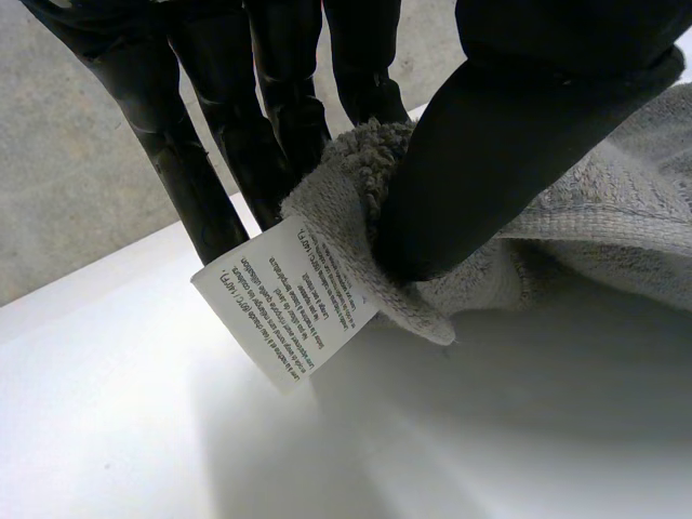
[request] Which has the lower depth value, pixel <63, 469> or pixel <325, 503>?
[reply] Pixel <325, 503>.
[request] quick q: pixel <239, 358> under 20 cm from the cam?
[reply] No.
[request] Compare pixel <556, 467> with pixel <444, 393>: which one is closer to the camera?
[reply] Pixel <556, 467>.
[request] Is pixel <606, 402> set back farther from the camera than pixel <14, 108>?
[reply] No.
